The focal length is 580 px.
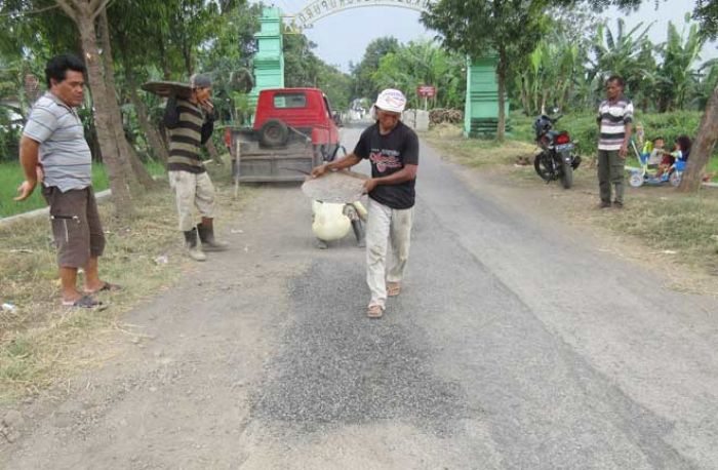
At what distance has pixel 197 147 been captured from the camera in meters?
5.73

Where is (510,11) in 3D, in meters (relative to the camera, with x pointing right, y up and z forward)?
(4.30, 6.34, 16.50)

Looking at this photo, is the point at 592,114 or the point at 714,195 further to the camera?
the point at 592,114

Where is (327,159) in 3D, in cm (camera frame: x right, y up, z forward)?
(-43, 104, 801)

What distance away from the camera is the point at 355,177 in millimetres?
4508

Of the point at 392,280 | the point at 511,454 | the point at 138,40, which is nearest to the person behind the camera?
the point at 511,454

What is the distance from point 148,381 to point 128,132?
594 inches

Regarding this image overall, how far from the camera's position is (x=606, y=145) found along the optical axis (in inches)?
307

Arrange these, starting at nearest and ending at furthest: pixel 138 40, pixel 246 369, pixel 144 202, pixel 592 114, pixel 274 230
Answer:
pixel 246 369, pixel 274 230, pixel 144 202, pixel 138 40, pixel 592 114

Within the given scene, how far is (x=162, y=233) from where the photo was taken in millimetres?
6906

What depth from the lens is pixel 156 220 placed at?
7551 millimetres

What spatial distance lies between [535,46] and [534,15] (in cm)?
342

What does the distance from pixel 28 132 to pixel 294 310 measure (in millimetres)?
2217

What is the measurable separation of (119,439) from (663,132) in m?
14.8

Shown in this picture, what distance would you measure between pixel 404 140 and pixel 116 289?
2666mm

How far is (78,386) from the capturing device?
3.23m

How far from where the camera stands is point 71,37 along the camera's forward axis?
32.8 ft

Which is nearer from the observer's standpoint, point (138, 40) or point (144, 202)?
point (144, 202)

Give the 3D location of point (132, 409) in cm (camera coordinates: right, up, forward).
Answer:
(-117, -90, 299)

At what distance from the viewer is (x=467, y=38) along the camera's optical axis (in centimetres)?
1812

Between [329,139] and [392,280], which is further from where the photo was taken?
[329,139]

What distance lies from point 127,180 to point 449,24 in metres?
12.9

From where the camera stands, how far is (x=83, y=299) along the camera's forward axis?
439 cm
